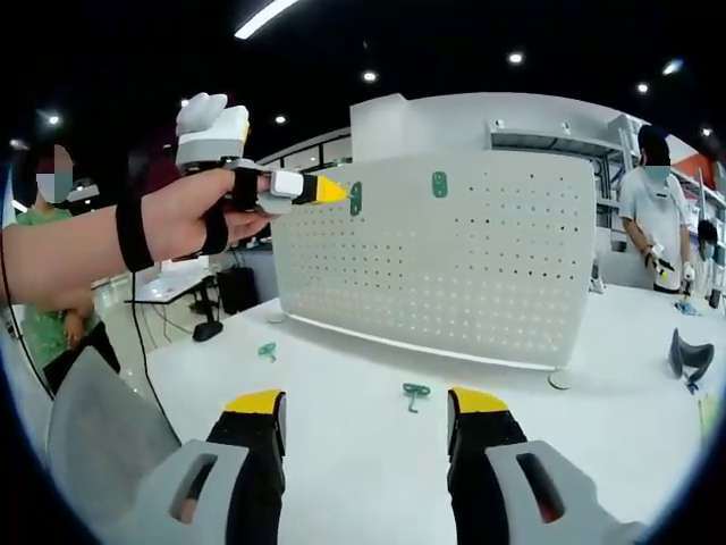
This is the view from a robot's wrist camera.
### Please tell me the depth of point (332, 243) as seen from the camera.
Point (332, 243) sits about 50.8 cm away.

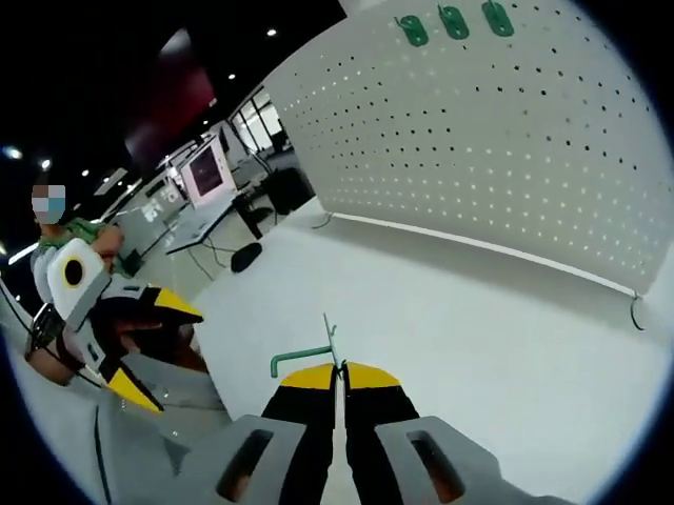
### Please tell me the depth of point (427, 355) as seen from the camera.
Point (427, 355) sits about 21.7 cm away.

